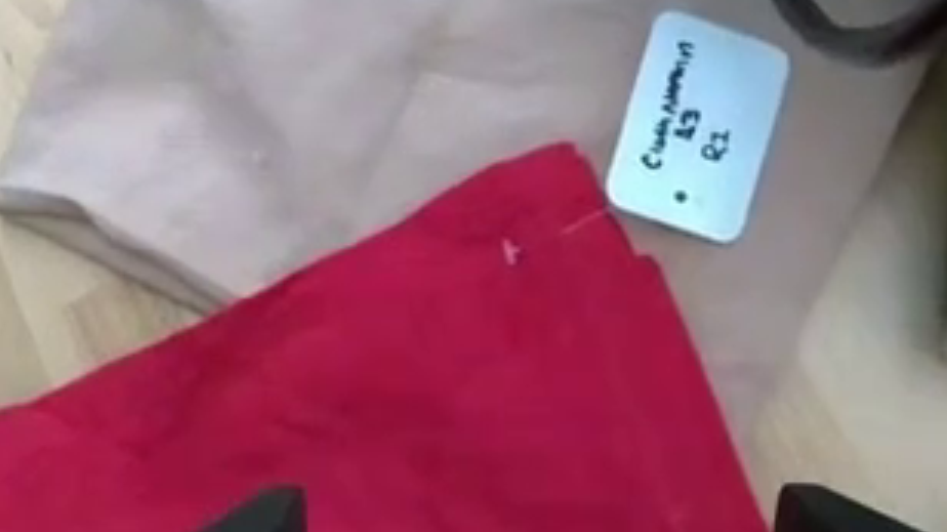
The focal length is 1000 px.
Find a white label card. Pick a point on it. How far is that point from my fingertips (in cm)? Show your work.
Where the fingertips would meet: at (550, 526), depth ≈ 10.9 cm
White label card: at (693, 130), depth ≈ 24.1 cm
Forward = object depth - fingertip depth = 24.1 - 10.9 = 13.2 cm
Right of the fingertips ≈ 4.7 cm
Down from the fingertips ≈ -7.3 cm
Straight-line distance = sqrt(forward^2 + right^2 + down^2) = sqrt(13.2^2 + 4.7^2 + (-7.3)^2) = 15.8 cm
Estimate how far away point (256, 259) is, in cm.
26.7
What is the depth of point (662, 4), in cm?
25.2
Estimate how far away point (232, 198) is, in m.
0.272
